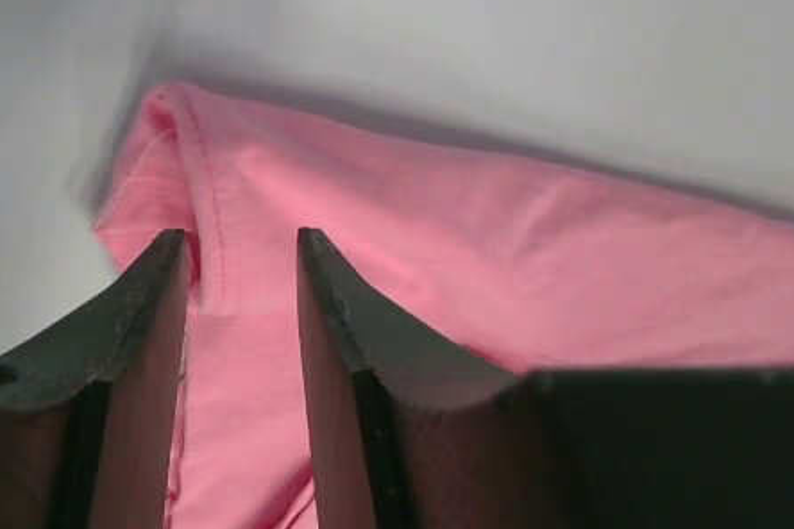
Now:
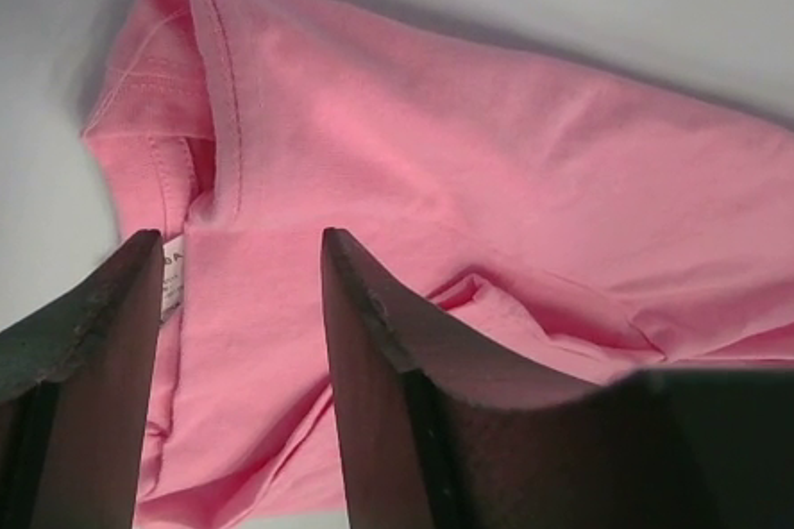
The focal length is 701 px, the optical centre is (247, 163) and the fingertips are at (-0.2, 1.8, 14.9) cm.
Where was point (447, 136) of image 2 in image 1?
[418, 232]
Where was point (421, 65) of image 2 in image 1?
[389, 170]
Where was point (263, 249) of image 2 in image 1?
[255, 329]
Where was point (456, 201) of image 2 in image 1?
[437, 286]
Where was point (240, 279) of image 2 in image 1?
[235, 356]
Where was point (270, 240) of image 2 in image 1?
[260, 322]
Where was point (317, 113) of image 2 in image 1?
[293, 215]
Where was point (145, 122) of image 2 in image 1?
[147, 219]
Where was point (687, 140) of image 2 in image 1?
[661, 230]
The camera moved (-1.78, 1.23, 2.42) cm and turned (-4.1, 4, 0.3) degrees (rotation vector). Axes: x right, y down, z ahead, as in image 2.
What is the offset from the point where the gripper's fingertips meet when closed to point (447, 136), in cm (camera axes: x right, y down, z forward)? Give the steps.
Match in image 1: (418, 232)
Lens distortion: small
Without the rotation = (418, 232) rotated by (4.1, -4, -0.3) degrees = (367, 180)
Parallax in x = 367 - 447 = -80 px
Pixels from centre = 367 - 247 = 120 px
Depth = (focal length * move right - pixels from centre * move ahead) / parallax = (701 * (-1.78) - 120 * 2.42) / (-80) = (-1247.78 - 290.4) / (-80) = -1538.18 / (-80) = 19.2 cm
Right of the camera = (x - centre x) * depth / focal length = (447 - 247) * 19.2 / 701 = 5.5 cm
Down from the camera = (y - centre y) * depth / focal length = (136 - 163) * 19.2 / 701 = -0.7 cm
Offset = (right, down, depth) - fingertips = (5.5, -0.7, 19.2) - (-0.2, 1.8, 14.9) = (5.7, -2.5, 4.3) cm
If I closed now, would that point be between the fingertips? no
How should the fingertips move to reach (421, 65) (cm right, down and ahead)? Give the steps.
Match in image 1: (389, 170)
Lens distortion: small
Without the rotation = (389, 170) rotated by (4.1, -4, -0.3) degrees = (339, 119)
Parallax in x = 339 - 421 = -82 px
Pixels from centre = 339 - 247 = 92 px
Depth = (focal length * move right - pixels from centre * move ahead) / parallax = (701 * (-1.78) - 92 * 2.42) / (-82) = (-1247.78 - 222.64) / (-82) = -1470.42 / (-82) = 17.9 cm
Right of the camera = (x - centre x) * depth / focal length = (421 - 247) * 17.9 / 701 = 4.4 cm
Down from the camera = (y - centre y) * depth / focal length = (65 - 163) * 17.9 / 701 = -2.5 cm
Offset = (right, down, depth) - fingertips = (4.4, -2.5, 17.9) - (-0.2, 1.8, 14.9) = (4.6, -4.3, 3.0) cm
If I closed now, would that point be between the fingertips? no
